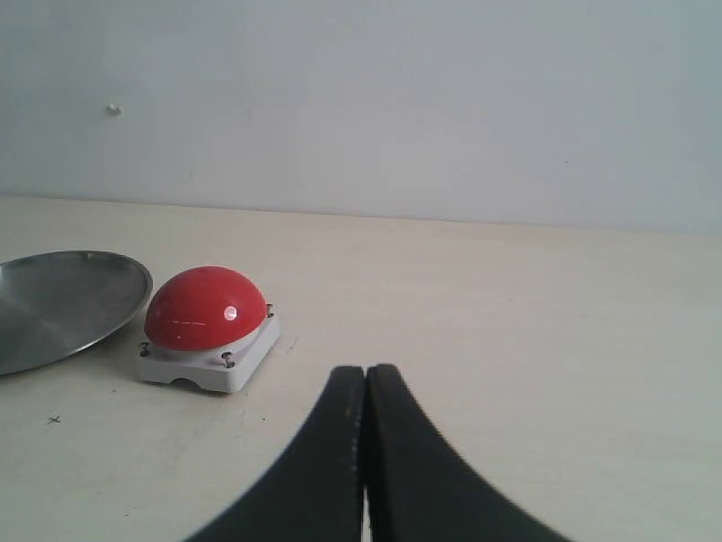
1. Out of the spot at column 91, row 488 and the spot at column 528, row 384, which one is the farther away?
Between the spot at column 91, row 488 and the spot at column 528, row 384, the object deeper in the scene is the spot at column 528, row 384.
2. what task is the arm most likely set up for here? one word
Pressing
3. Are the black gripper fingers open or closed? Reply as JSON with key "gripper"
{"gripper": "closed"}
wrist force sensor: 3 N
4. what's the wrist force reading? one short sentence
The wrist force sensor reads 3 N.
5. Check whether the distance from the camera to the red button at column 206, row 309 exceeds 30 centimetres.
Yep
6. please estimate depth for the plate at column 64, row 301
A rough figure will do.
The z-distance from the camera to the plate at column 64, row 301 is 54 centimetres.
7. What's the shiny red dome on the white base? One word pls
Button
